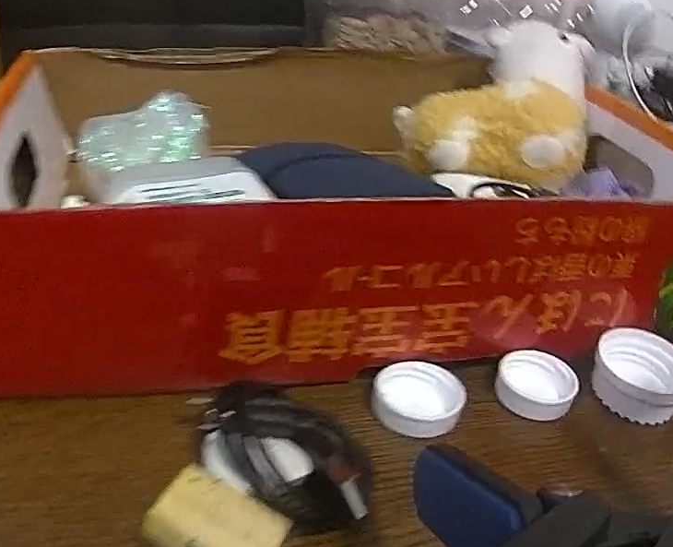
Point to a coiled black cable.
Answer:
[285, 457]

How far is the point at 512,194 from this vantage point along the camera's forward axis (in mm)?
319

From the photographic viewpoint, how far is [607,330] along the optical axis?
259 mm

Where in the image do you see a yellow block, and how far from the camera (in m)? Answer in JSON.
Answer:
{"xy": [216, 526], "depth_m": 0.157}

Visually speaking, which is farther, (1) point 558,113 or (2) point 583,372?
(1) point 558,113

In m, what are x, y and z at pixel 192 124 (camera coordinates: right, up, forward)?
(-0.064, 0.067, 0.301)

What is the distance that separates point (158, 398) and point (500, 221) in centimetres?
12.4

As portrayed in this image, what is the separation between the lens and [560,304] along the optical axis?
24.3cm

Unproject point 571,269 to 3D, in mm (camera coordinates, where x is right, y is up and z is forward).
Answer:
(84, 1, 235)

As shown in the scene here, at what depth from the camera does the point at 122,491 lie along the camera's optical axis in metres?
0.18

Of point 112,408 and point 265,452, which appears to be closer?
point 265,452

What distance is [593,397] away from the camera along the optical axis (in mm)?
244

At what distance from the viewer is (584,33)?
0.68 meters

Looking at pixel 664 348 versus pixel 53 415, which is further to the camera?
pixel 664 348

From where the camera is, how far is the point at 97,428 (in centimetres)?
20.2

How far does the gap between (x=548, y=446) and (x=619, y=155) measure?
0.684ft

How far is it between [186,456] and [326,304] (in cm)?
6.3

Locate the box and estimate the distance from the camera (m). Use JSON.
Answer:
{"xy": [294, 291], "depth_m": 0.209}

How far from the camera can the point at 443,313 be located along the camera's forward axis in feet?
0.75

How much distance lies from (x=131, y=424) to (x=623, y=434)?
0.557 ft
